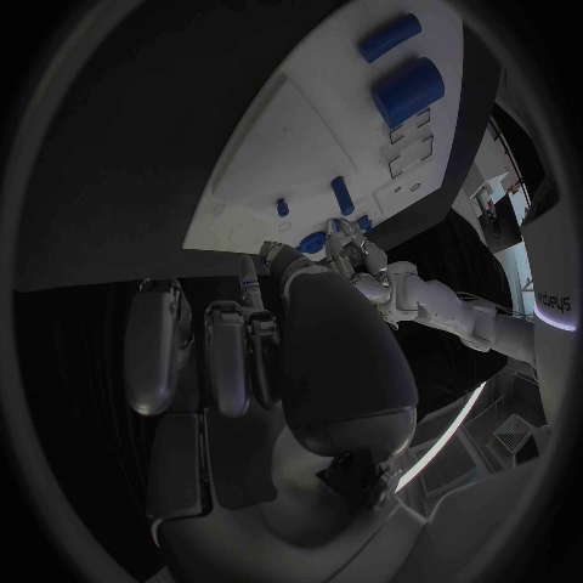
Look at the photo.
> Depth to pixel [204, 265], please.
around 286 millimeters
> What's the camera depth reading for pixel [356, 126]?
around 123 millimeters
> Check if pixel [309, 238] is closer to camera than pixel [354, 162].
no
